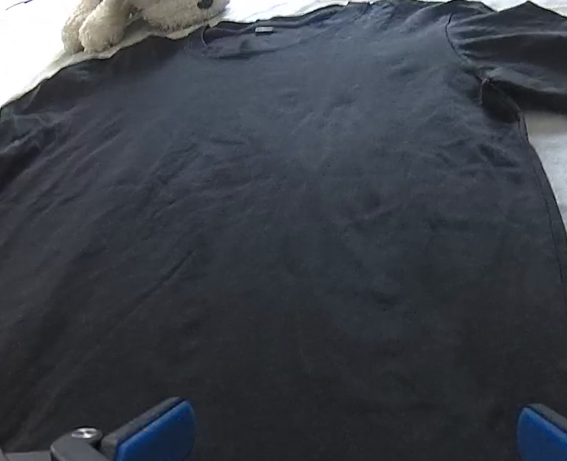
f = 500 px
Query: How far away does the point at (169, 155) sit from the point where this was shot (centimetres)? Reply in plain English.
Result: The point at (169, 155) has a depth from the camera of 33.0 cm.
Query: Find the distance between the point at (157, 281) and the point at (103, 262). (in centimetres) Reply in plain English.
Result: The distance from the point at (157, 281) to the point at (103, 262) is 4.4 cm.
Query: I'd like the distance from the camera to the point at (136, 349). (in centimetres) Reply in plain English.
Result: The estimated depth of the point at (136, 349) from the camera is 22.0 cm.
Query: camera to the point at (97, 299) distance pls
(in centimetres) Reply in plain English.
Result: The estimated depth of the point at (97, 299) from the camera is 25.0 cm.
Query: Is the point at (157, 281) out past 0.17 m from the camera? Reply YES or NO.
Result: YES
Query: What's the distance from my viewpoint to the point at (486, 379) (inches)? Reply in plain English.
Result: In this image, the depth of the point at (486, 379) is roughly 6.4 in.
